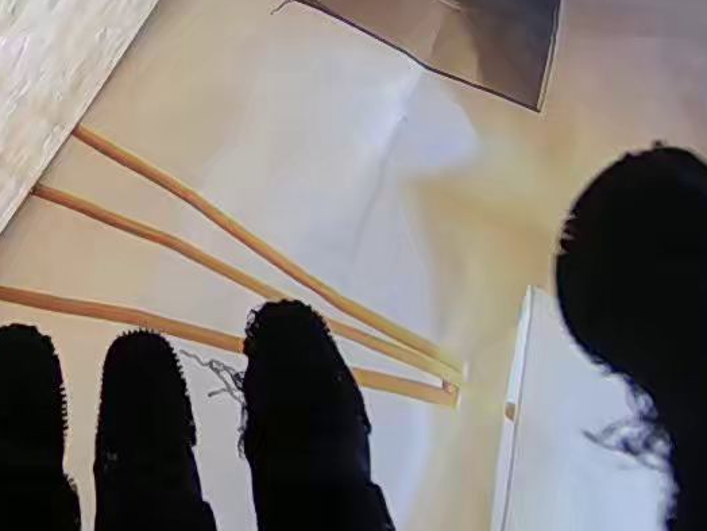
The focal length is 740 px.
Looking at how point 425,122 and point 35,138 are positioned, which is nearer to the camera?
point 35,138

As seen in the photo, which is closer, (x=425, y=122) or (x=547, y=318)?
(x=547, y=318)

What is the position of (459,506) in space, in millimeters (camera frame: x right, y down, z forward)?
(69, 167, 547)

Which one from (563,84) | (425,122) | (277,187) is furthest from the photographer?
(563,84)

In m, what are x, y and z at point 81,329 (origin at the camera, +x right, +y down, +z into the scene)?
(-0.196, 0.047, 0.509)

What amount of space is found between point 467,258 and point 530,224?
0.08 meters

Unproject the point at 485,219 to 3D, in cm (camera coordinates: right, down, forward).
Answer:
(10.7, -4.0, 67.1)

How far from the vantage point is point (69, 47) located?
0.41 m

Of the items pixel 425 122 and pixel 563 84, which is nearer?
pixel 425 122

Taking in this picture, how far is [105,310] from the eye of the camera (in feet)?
1.70

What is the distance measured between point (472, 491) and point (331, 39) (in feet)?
1.37

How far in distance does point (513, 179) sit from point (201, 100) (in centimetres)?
28.9

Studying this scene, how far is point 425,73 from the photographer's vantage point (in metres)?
0.73

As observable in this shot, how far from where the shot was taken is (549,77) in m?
0.79

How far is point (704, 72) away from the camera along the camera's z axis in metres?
0.90

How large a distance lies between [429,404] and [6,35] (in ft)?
1.31

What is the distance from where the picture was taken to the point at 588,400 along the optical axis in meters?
0.63

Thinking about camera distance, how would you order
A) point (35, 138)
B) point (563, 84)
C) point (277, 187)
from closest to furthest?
point (35, 138)
point (277, 187)
point (563, 84)

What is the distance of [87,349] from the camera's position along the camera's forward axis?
19.81 inches

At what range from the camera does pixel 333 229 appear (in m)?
0.61

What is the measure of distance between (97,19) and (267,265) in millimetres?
224

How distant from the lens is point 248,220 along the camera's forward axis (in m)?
0.58

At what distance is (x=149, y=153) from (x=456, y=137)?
11.27 inches
